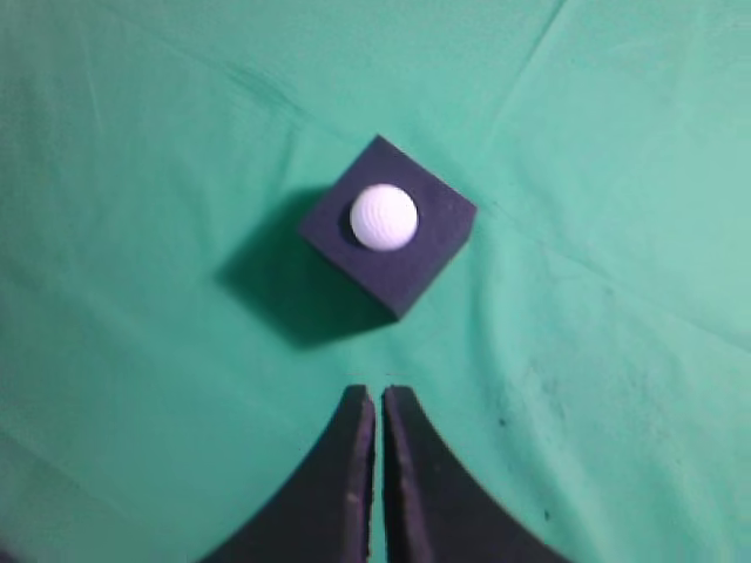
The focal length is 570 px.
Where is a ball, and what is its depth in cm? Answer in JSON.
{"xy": [384, 216], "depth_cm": 34.3}
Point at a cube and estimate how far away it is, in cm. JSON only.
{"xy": [433, 241], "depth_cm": 35.2}
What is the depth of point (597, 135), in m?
0.441
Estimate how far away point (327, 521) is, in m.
0.070
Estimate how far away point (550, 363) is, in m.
0.409
